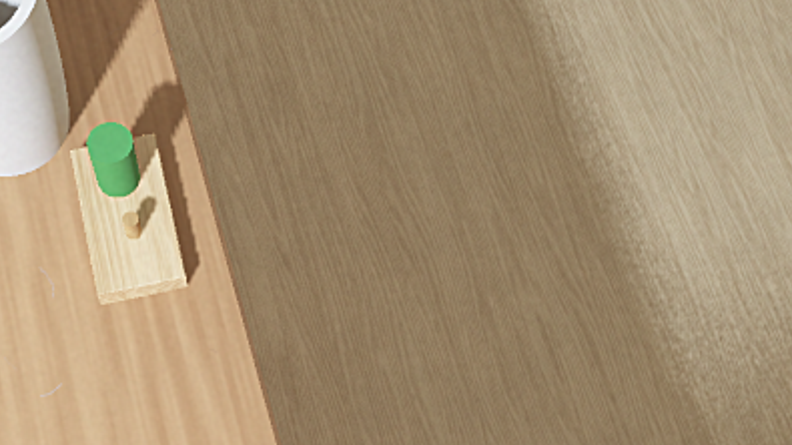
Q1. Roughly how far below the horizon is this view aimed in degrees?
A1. 66

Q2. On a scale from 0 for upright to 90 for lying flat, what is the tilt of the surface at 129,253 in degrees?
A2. 90

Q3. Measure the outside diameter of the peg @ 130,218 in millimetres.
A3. 6

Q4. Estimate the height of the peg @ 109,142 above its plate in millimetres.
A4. 31

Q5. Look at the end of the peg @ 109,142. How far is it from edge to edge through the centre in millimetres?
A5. 17

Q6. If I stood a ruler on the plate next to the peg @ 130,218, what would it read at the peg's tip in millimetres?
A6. 14

